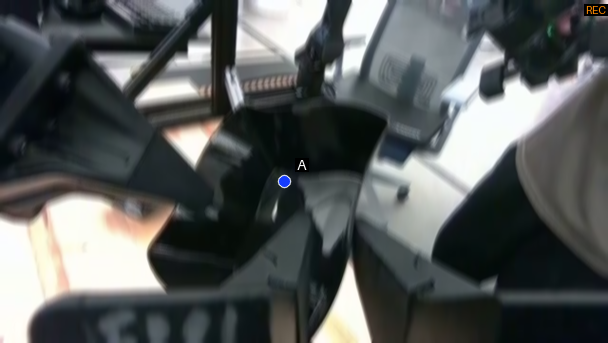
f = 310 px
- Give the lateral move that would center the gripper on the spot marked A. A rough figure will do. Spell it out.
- left two centimetres
